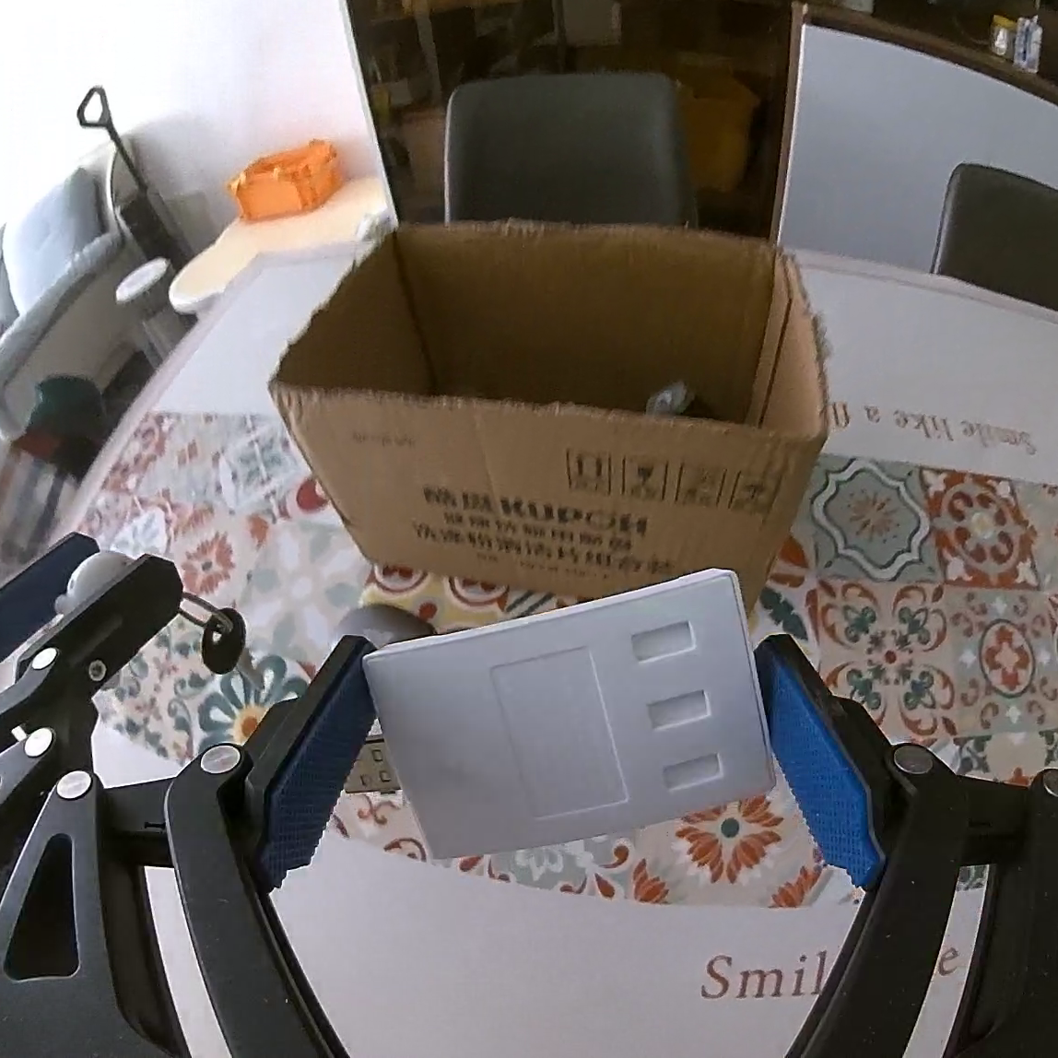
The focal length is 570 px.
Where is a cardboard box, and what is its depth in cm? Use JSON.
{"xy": [509, 344], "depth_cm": 36.3}
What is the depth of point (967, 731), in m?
0.248
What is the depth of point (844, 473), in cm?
36.5
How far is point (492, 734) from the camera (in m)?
0.097
